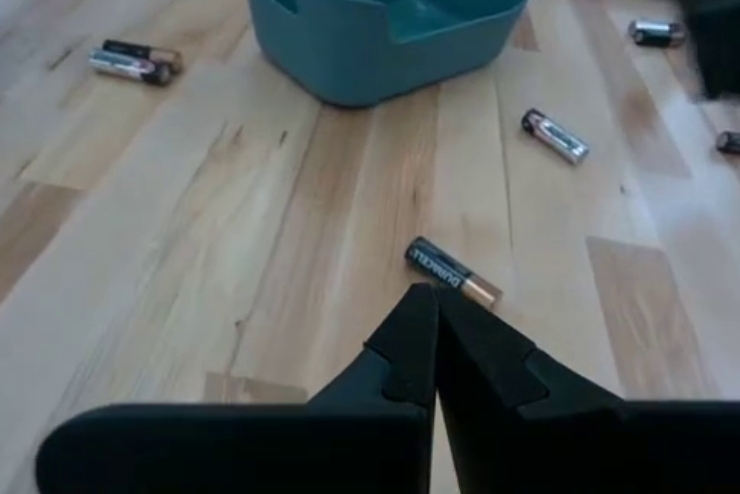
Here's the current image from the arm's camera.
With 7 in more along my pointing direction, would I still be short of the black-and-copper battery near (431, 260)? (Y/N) N.
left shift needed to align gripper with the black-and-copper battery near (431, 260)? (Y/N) N.
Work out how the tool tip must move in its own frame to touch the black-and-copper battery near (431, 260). Right by 0.5 in; down by 1.5 in; forward by 4.6 in.
